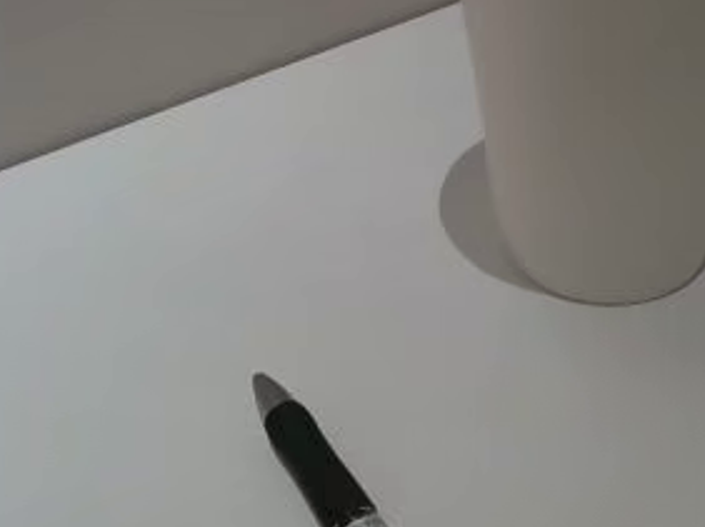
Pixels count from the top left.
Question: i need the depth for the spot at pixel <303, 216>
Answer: 313 millimeters.

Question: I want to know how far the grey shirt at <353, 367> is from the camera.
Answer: No grey shirt in view.

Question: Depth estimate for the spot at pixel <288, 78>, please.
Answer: 376 millimeters.

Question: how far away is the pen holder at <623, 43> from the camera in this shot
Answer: 201 millimeters.

